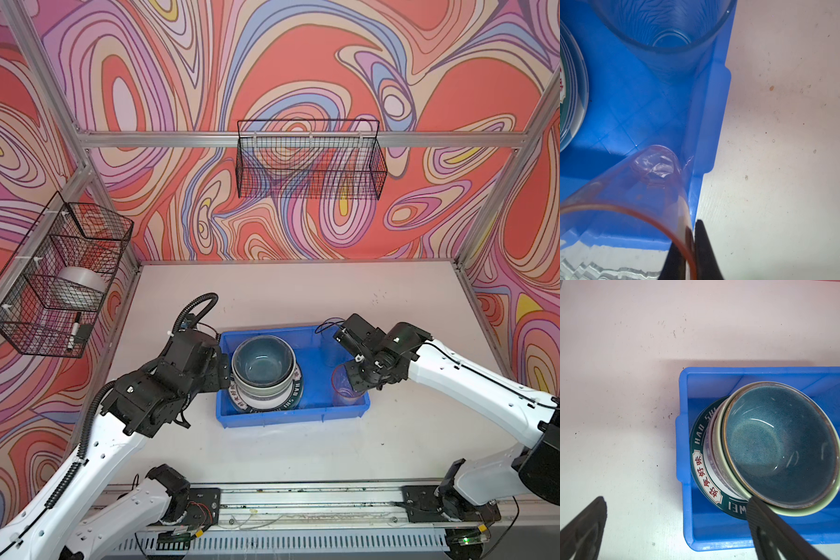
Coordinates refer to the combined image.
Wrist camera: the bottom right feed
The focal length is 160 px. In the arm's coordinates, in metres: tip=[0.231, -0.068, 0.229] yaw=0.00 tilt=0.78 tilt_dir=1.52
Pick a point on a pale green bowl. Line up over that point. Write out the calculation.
Pale green bowl: at (818, 507)
Going straight down, the gripper lands at: (668, 482)
Gap right in the picture ≈ 0.157 m
Gap up in the picture ≈ -0.016 m
Picture right, in the arm's axes = (cos(yaw), sin(yaw)) = (cos(0.00), sin(0.00)) = (1.000, 0.000)
Picture up, in the arm's axes = (-sin(yaw), cos(yaw)) = (0.000, 1.000)
Move = gap right * picture right + gap up * picture up = 0.157 * (1.000, 0.000) + (-0.016) * (0.000, 1.000) = (0.157, -0.016) m
Target = tip + move = (0.231, -0.068) + (0.157, -0.016) = (0.388, -0.084) m
Distance to move = sqrt(0.157^2 + (-0.016)^2) = 0.158 m
Lined up before moving (within 0.02 m)? 0.158 >= 0.02, so no
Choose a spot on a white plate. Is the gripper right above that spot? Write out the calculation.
White plate: at (697, 437)
Going straight down, the gripper lands at: (668, 482)
Gap right in the picture ≈ 0.050 m
Gap up in the picture ≈ 0.072 m
Picture right, in the arm's axes = (cos(yaw), sin(yaw)) = (cos(0.00), sin(0.00)) = (1.000, 0.000)
Picture up, in the arm's axes = (-sin(yaw), cos(yaw)) = (0.000, 1.000)
Move = gap right * picture right + gap up * picture up = 0.050 * (1.000, 0.000) + 0.072 * (0.000, 1.000) = (0.050, 0.072) m
Target = tip + move = (0.231, -0.068) + (0.050, 0.072) = (0.281, 0.004) m
Distance to move = sqrt(0.050^2 + 0.072^2) = 0.088 m
Lined up (within 0.02 m)? 0.088 >= 0.02, so no
